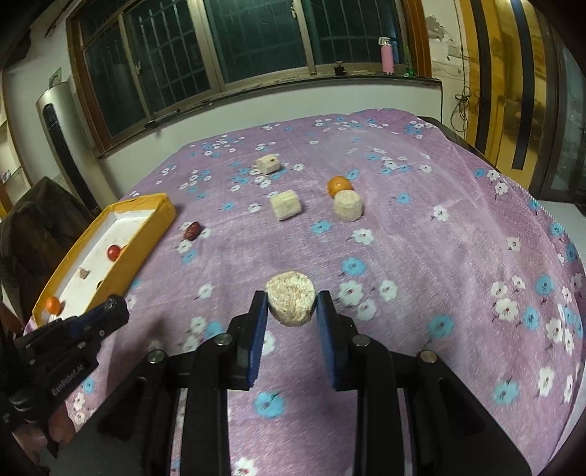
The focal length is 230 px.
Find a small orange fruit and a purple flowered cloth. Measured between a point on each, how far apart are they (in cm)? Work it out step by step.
Small orange fruit: pixel (336, 184), depth ~ 27.2 cm
Purple flowered cloth: pixel (452, 263), depth ~ 17.5 cm
Gap across the image ~ 13.5 cm
Depth gap = 27.2 - 17.5 = 9.7 cm
Total distance = sqrt(gap across the image**2 + depth gap**2) = sqrt(13.5**2 + 9.7**2) = 16.6 cm
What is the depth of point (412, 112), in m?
1.008
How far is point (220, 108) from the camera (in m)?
1.159
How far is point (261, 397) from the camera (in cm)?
13.3
